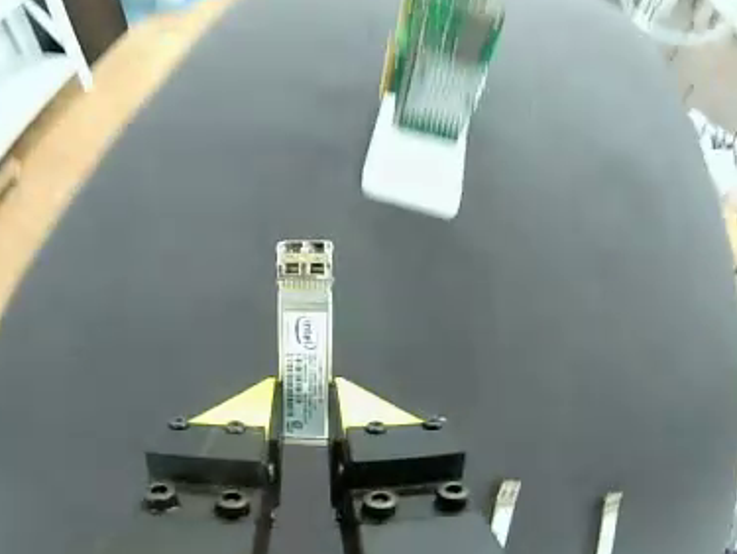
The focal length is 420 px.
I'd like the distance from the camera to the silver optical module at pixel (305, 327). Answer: 4.5in
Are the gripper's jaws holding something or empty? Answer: Holding something
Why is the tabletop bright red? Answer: The tabletop isn't bright red; it's dark grey.
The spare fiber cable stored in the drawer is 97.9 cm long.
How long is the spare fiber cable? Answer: 97.9 cm
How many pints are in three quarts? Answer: Six pints
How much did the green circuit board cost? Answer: I can't tell the circuit board's price from a photo.
